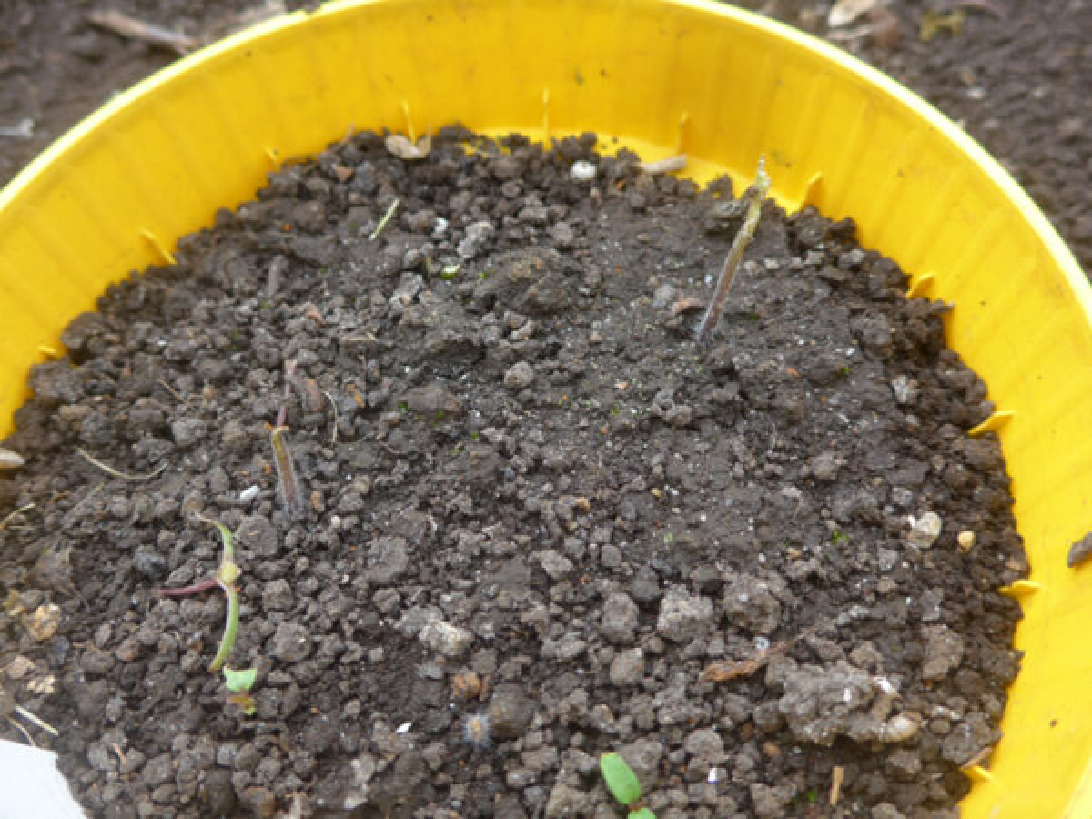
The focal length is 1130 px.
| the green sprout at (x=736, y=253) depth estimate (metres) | 0.186 |
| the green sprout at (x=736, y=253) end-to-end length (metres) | 0.032 |
